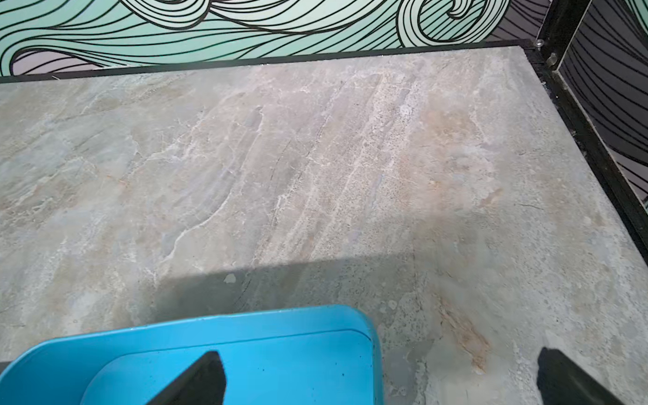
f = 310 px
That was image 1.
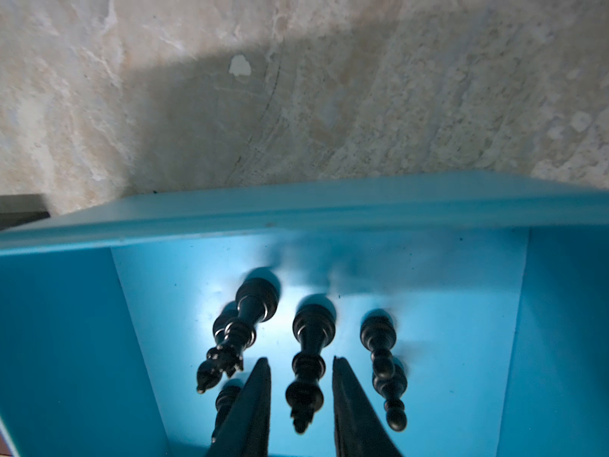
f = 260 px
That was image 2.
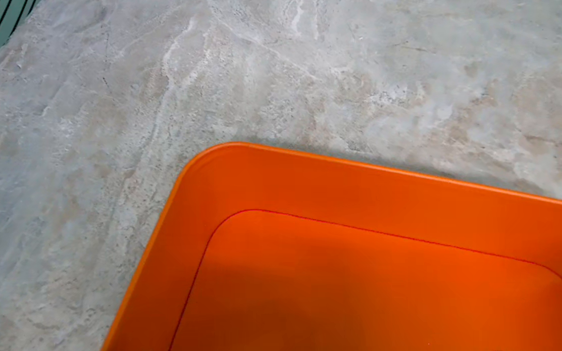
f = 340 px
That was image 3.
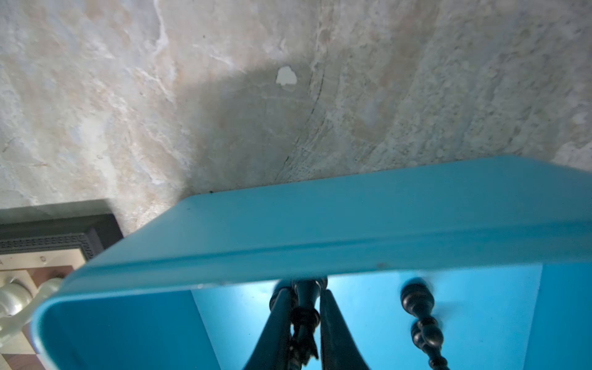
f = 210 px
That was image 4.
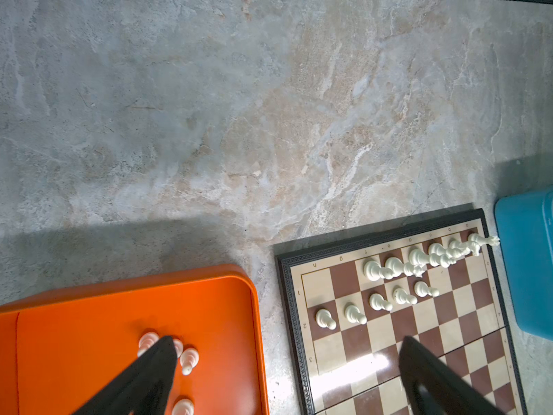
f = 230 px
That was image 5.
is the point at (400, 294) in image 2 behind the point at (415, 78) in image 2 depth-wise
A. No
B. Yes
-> B
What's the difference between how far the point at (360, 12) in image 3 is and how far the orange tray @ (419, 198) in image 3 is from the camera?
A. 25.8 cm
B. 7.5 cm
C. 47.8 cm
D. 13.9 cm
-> D
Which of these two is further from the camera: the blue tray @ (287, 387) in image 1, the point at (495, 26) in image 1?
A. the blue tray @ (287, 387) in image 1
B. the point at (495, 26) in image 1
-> B
